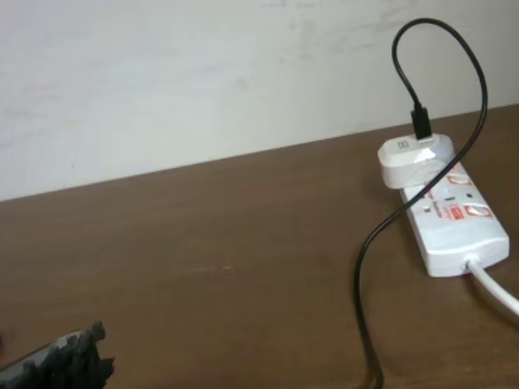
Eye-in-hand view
1. Does the end effector have to travel left to line up with the white adapter at (x=459, y=232)?
No
2. What advance is still needed to bring the fingertips level with the white adapter at (x=459, y=232)? No need to be exact. Tell me briefly.
About 23cm along the axis.
